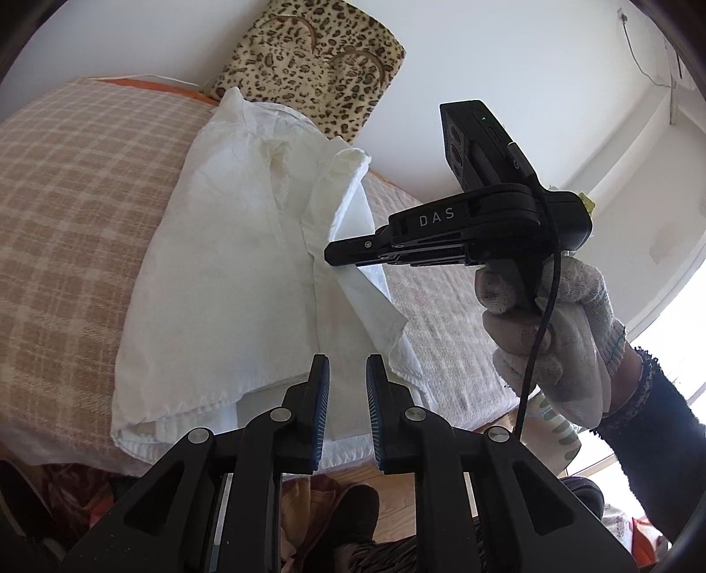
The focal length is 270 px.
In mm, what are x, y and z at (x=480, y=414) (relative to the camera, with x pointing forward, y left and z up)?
(307, -175, -163)

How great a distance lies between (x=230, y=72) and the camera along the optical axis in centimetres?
38.4

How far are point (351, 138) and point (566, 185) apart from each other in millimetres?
1193

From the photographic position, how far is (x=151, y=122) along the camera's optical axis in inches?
9.75

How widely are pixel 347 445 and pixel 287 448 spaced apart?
0.384ft

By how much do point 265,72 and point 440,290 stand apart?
56.2cm

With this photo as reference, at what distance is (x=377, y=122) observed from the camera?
62.2 centimetres

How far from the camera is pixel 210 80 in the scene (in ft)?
1.314

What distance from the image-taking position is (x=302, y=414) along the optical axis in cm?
7.8

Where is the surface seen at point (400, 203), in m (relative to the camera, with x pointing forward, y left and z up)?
(0.605, -0.120, 0.206)

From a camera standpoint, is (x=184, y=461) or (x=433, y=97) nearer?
(x=184, y=461)

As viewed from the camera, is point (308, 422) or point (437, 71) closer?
point (308, 422)

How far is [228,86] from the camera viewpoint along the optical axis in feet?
1.315

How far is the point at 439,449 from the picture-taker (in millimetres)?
59

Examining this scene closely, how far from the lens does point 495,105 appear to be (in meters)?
0.619

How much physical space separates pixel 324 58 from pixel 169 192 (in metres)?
0.485

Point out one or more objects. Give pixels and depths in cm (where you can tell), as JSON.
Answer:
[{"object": "shirt", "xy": [229, 273]}, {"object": "leopard-print bag", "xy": [317, 66], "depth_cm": 43.5}, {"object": "white knitted glove", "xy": [560, 326]}]
